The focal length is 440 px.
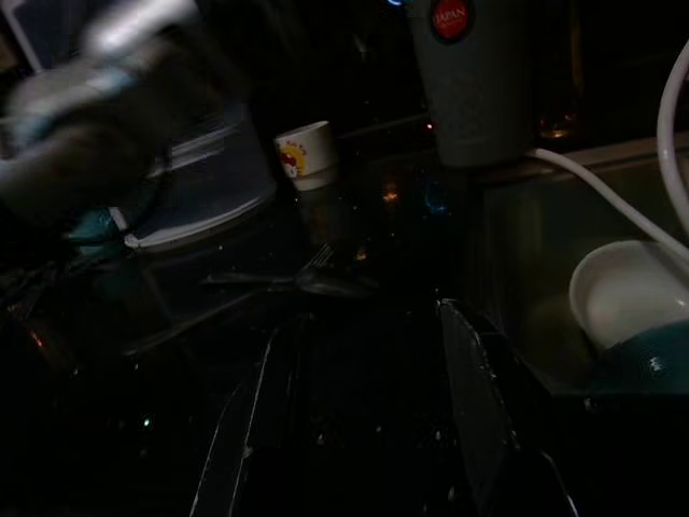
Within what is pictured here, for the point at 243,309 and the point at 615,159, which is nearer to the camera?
the point at 243,309

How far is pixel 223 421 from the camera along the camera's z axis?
0.072 m

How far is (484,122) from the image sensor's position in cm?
46.2

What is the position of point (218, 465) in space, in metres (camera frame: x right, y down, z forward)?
(-0.018, 0.032, 0.064)

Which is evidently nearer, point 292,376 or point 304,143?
point 292,376

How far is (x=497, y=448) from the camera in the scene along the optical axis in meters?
0.069

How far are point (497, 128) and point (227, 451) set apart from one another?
0.465 m

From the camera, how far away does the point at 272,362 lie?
0.083 m

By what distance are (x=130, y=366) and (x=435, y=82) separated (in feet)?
1.315

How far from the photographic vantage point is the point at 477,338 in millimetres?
86

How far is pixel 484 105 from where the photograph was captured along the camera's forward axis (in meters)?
0.456

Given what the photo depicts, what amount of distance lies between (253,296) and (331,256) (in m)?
0.070

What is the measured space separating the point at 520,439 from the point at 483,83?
0.447 meters

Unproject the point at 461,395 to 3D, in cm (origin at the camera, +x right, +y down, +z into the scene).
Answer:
(2.5, 3.0, 8.9)

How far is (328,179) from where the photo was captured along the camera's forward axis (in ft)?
2.021

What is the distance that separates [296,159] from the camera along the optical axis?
0.603 m

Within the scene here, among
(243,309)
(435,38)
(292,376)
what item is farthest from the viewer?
(435,38)

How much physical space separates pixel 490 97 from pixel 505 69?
1.18 inches

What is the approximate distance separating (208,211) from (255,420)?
0.525 metres

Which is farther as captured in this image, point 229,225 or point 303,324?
point 229,225

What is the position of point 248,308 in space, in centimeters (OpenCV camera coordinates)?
(-7.0, 4.6, 32.9)

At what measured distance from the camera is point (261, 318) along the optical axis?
30.9 centimetres

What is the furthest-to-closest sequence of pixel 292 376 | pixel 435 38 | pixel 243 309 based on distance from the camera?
pixel 435 38 > pixel 243 309 > pixel 292 376
